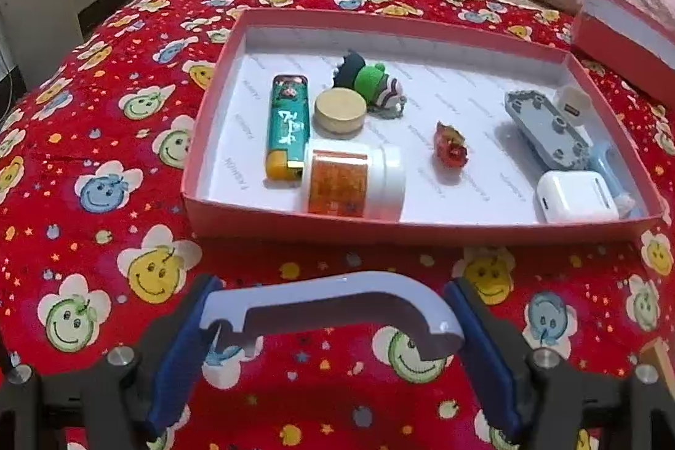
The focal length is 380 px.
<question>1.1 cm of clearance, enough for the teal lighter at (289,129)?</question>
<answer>No.</answer>
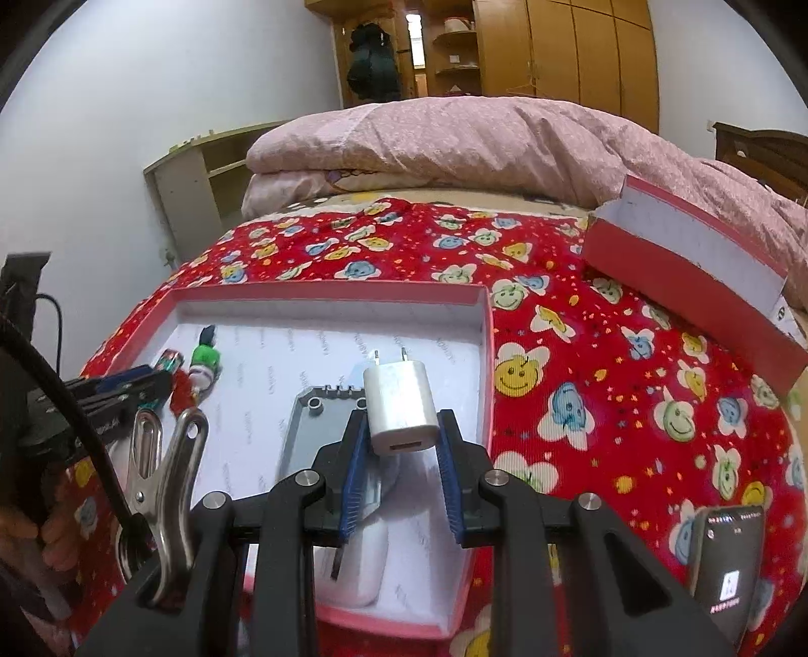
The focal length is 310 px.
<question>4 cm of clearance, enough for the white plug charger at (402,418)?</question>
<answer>Yes.</answer>
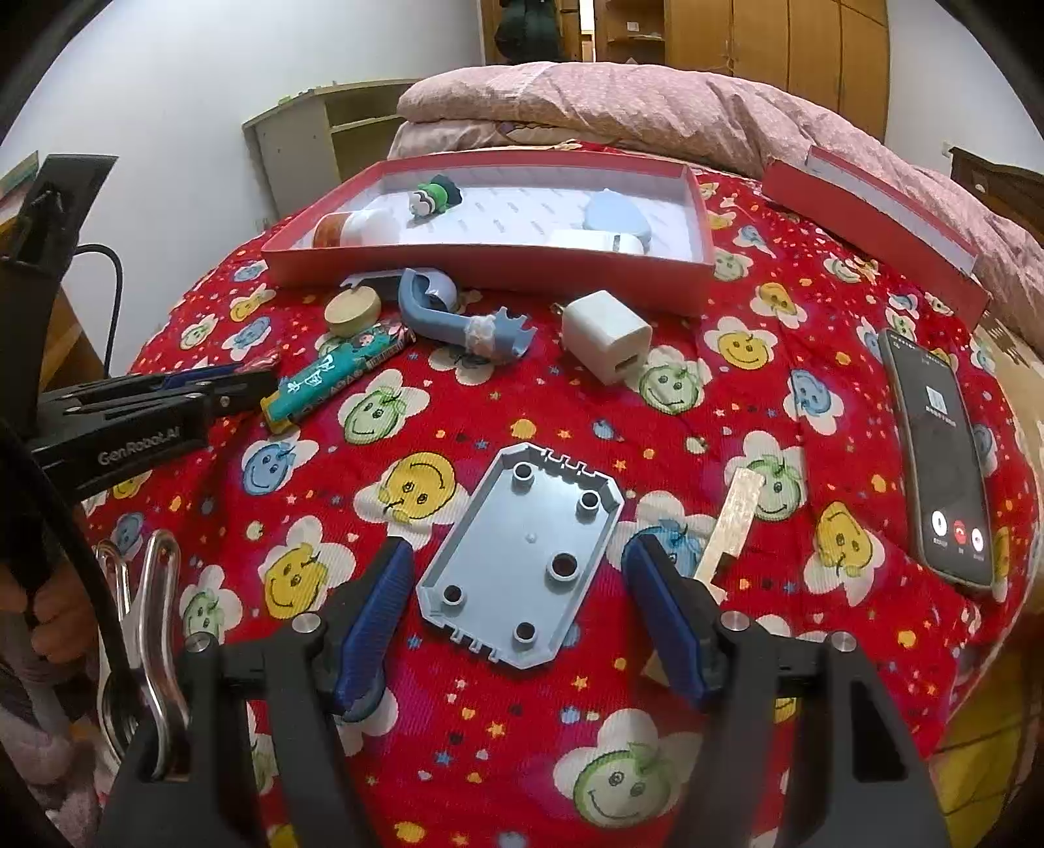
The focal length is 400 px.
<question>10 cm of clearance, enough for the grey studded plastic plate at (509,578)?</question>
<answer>Yes.</answer>
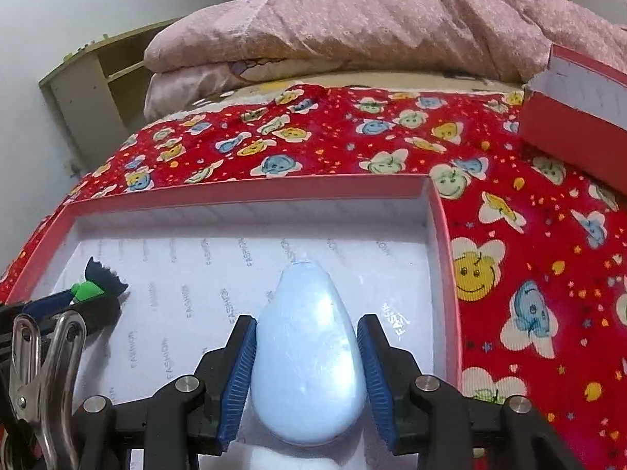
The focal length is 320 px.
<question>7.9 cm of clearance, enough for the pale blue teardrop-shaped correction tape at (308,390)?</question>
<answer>Yes.</answer>
